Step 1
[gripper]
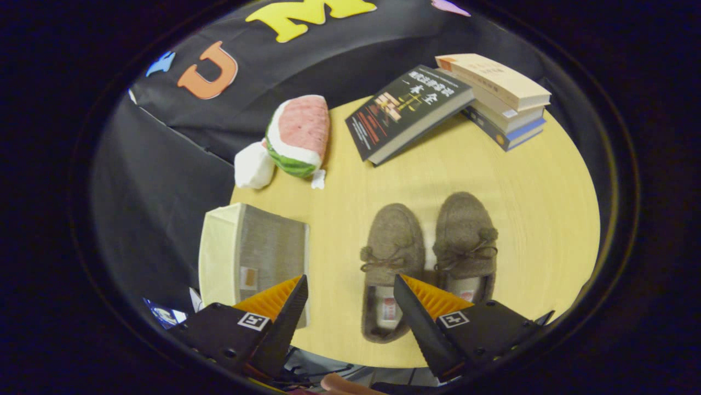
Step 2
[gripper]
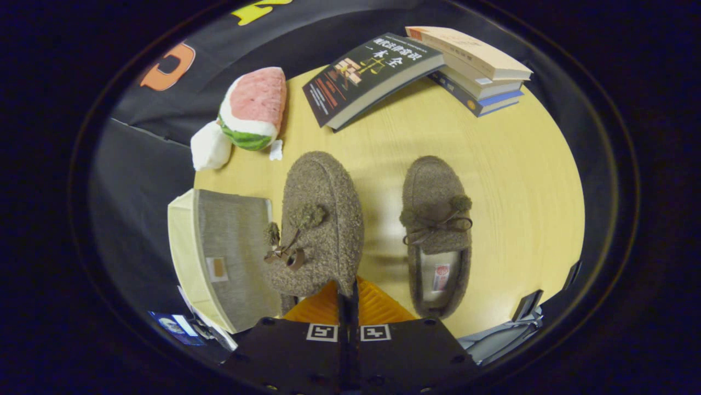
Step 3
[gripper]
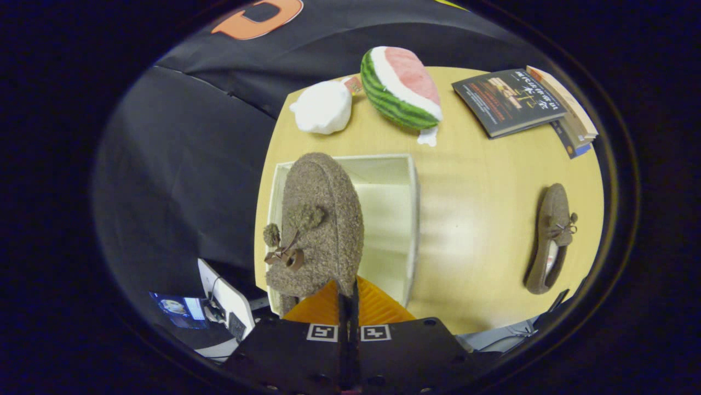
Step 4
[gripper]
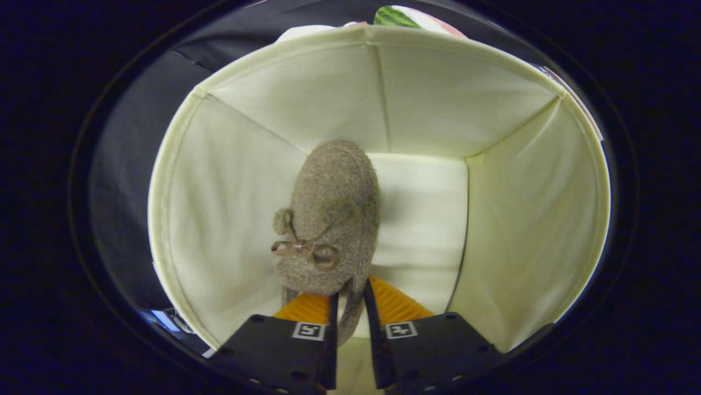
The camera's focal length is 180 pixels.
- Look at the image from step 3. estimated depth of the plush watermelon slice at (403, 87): 237 mm
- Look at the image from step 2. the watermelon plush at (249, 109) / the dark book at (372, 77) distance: 243 mm
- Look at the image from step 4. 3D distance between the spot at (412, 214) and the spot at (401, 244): 36 mm
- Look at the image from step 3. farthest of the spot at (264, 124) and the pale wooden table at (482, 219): The spot at (264, 124)
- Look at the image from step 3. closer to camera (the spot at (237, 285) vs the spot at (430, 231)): The spot at (430, 231)
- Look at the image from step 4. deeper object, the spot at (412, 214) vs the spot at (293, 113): The spot at (412, 214)
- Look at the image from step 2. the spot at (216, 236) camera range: 191 mm
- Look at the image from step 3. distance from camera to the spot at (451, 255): 274 mm
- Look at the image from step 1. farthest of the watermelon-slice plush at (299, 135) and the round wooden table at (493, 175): The watermelon-slice plush
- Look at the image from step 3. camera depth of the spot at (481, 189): 271 mm
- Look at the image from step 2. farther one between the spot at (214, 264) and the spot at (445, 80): The spot at (445, 80)
